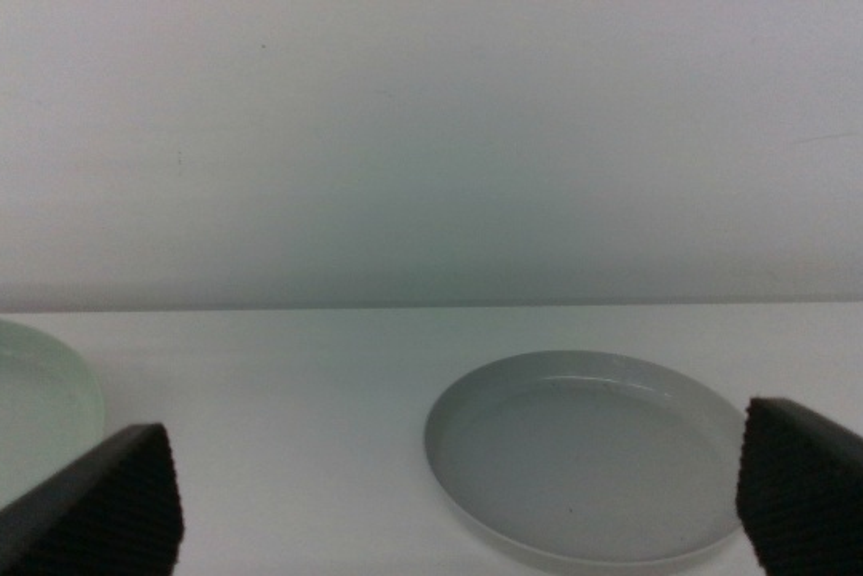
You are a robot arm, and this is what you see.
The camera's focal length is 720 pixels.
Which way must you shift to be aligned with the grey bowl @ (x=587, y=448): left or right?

Going by the photo, right.

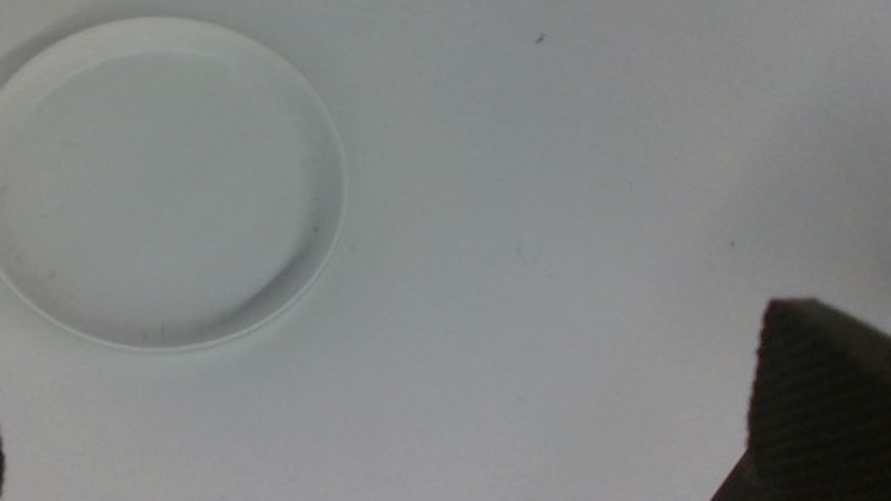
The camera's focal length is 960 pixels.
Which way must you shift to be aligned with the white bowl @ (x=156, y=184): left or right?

Going by the photo, left.

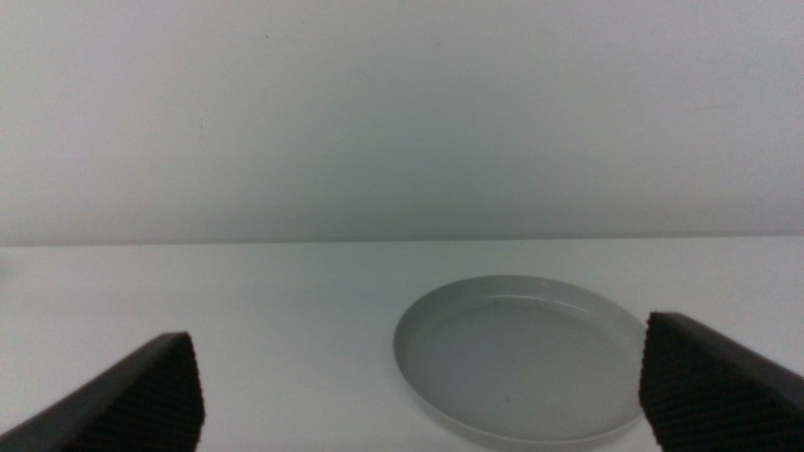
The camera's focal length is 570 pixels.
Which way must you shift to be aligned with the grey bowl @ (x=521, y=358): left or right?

Going by the photo, right.

